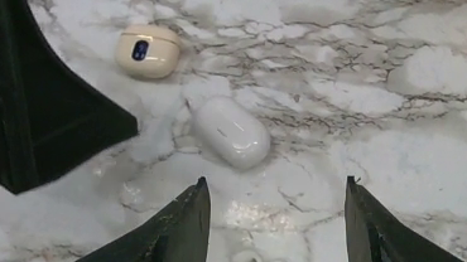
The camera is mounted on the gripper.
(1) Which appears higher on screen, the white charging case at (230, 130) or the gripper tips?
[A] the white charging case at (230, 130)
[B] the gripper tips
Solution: [A]
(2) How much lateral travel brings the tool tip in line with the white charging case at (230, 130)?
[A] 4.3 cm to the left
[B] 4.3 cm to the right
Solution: [A]
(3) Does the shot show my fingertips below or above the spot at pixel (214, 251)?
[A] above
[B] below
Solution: [A]
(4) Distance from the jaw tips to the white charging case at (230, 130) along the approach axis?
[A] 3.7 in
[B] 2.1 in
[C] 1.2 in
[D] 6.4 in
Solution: [D]
